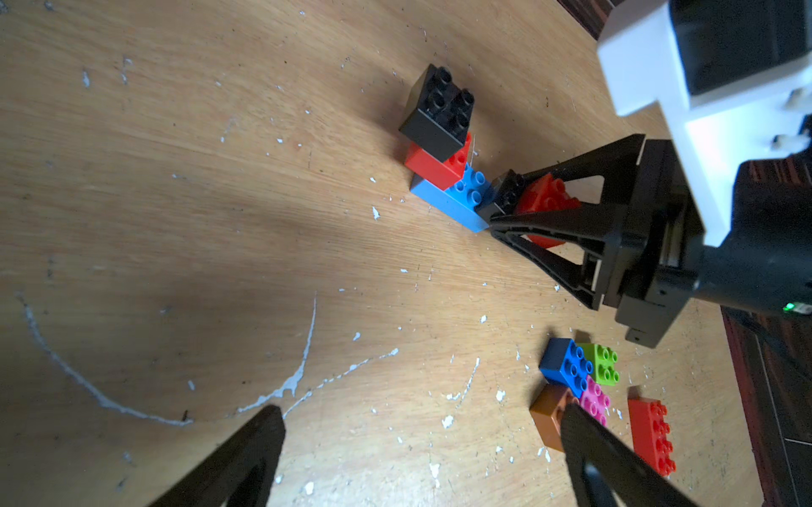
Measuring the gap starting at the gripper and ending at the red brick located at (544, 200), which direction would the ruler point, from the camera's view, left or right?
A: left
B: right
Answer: B: right
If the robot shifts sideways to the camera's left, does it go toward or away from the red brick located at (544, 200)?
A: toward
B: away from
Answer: B: away from
